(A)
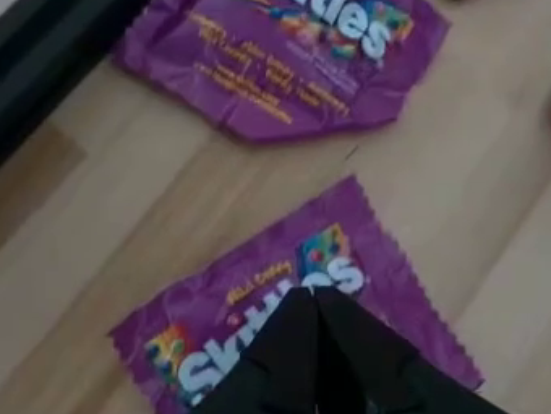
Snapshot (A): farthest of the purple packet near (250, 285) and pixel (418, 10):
pixel (418, 10)
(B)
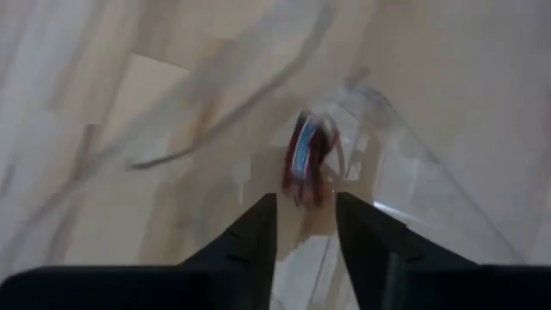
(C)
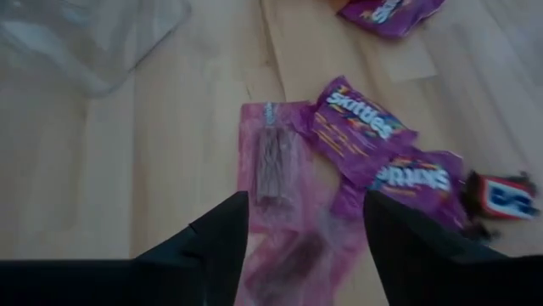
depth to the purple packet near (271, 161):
22.0 centimetres
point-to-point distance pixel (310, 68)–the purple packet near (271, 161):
9.7 centimetres
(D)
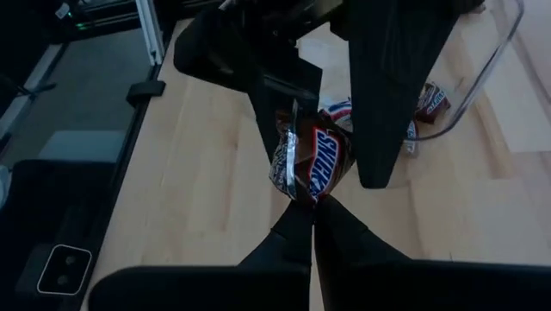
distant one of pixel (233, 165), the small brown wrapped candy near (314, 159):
pixel (233, 165)
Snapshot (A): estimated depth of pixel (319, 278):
14.8 centimetres
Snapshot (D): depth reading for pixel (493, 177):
25.5 centimetres
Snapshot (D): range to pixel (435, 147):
28.1 centimetres
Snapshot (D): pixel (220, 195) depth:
30.9 centimetres
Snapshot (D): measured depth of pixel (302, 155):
9.3 centimetres
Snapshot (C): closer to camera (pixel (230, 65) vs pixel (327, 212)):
pixel (327, 212)
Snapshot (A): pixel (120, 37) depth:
15.4 centimetres
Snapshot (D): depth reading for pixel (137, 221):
31.6 centimetres
